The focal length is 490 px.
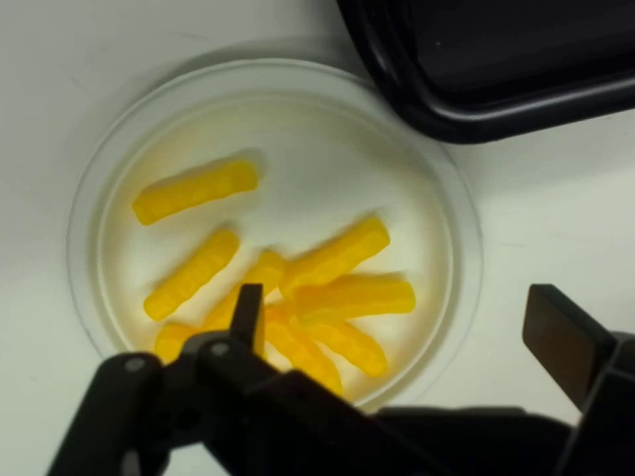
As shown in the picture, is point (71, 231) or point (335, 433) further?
point (71, 231)

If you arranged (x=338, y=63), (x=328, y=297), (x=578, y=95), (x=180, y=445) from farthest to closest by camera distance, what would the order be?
(x=328, y=297) > (x=338, y=63) > (x=578, y=95) > (x=180, y=445)

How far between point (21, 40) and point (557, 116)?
0.648 ft

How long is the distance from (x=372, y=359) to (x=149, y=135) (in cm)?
13.9

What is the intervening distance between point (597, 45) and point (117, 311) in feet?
0.737

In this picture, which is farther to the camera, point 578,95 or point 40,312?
point 40,312

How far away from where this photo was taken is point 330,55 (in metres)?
0.188

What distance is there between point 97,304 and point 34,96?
0.302 ft

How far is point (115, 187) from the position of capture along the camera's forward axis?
0.201 metres

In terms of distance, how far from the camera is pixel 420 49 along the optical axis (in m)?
0.183

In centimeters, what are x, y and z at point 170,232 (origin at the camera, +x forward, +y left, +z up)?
(21.2, 6.5, 0.2)

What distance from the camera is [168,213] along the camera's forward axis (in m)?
0.202

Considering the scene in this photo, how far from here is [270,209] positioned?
8.23 inches

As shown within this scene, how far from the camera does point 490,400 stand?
9.85 inches

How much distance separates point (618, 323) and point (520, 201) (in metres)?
0.081

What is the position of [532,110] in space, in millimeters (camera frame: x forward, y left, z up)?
(164, -71, 42)

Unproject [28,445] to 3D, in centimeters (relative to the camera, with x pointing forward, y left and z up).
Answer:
(25.4, 15.5, -11.1)

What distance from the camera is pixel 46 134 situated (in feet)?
0.641

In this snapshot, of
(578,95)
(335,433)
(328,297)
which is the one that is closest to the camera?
(335,433)

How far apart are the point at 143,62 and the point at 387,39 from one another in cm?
9.4

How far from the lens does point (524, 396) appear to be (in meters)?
0.250

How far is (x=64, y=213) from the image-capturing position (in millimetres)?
208

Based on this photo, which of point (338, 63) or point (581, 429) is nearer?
point (581, 429)
